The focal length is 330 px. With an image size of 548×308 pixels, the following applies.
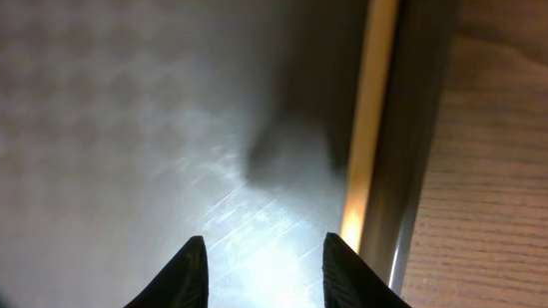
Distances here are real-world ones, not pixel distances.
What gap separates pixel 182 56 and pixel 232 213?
0.06m

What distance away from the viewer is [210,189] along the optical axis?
12.8 centimetres

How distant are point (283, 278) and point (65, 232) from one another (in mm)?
99

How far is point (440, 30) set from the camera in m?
0.10

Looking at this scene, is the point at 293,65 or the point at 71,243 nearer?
the point at 293,65

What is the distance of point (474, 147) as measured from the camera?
11.5 cm

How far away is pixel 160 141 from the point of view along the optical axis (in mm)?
125

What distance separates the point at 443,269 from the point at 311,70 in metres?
0.09

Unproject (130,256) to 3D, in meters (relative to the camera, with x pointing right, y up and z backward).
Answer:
(-0.063, -0.045, -0.142)

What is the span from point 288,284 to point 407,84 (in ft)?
0.30

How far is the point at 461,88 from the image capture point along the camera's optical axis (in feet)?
0.36

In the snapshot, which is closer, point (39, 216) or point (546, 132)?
point (546, 132)

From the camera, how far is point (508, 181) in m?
0.12

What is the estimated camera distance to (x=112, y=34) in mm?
116

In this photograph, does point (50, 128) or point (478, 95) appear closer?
point (478, 95)

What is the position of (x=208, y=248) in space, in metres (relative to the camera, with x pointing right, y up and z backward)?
(-0.027, -0.039, -0.136)

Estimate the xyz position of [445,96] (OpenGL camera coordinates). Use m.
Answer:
(0.059, 0.020, -0.111)

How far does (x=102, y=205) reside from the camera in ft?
0.45

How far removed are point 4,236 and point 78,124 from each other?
7.3 cm

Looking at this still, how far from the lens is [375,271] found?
0.13 metres

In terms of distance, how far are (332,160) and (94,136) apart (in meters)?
0.10
